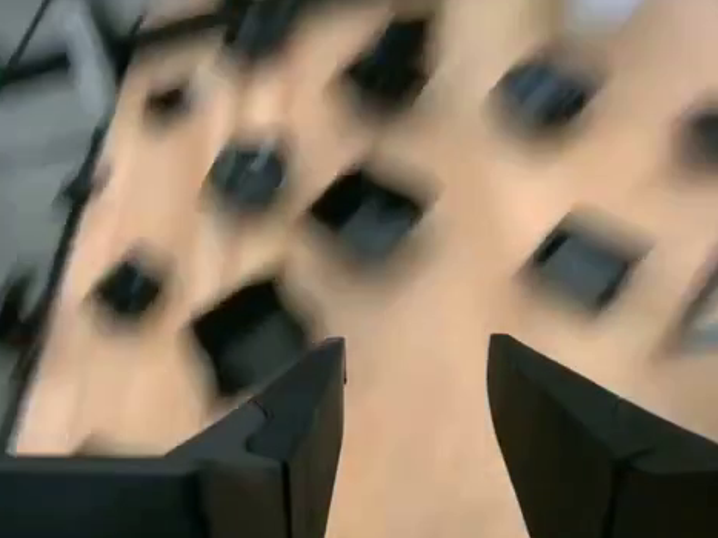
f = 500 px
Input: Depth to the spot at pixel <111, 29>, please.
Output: 648 mm
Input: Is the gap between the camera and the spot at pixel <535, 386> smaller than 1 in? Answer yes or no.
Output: no
